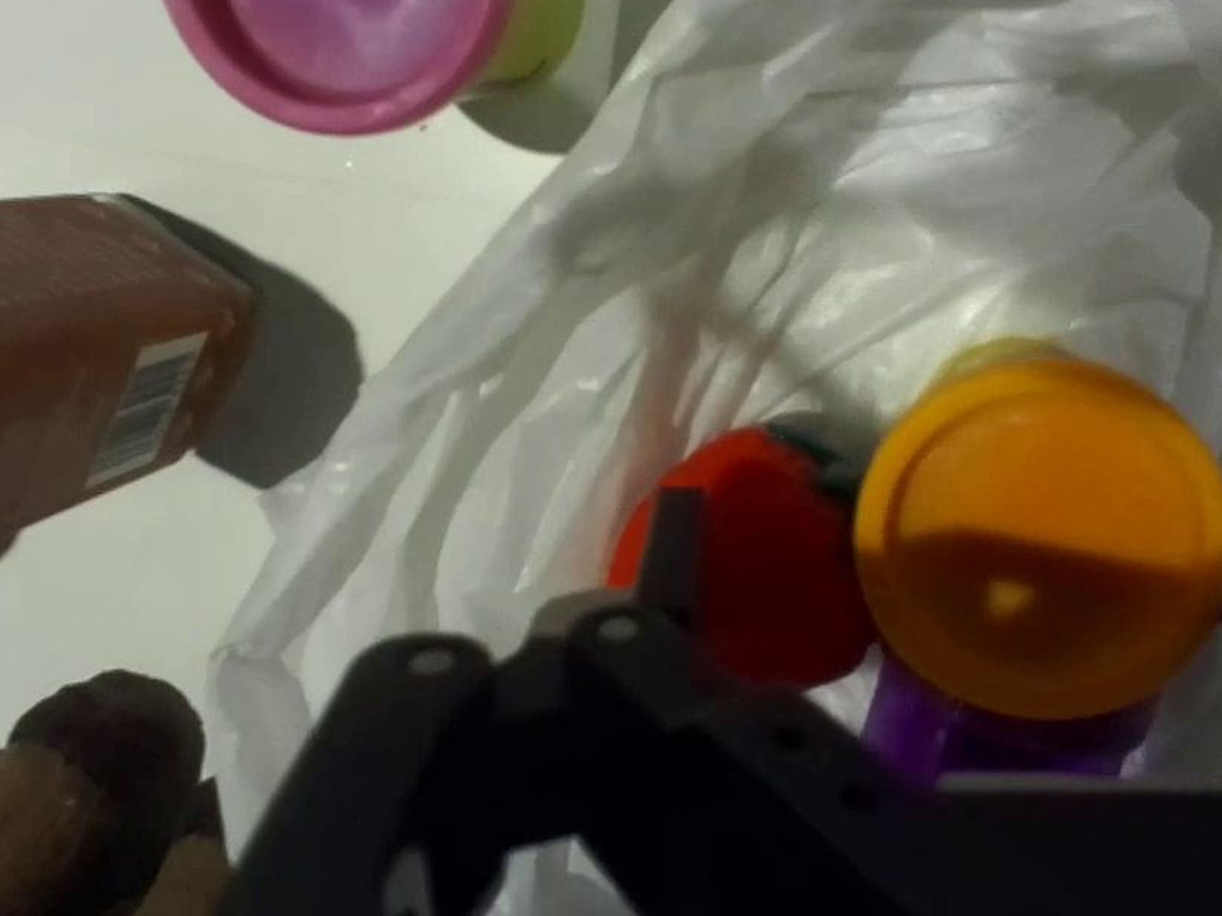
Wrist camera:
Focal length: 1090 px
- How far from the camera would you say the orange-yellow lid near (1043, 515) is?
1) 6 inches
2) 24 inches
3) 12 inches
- 1)
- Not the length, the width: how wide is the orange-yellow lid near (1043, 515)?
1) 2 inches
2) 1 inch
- 1)
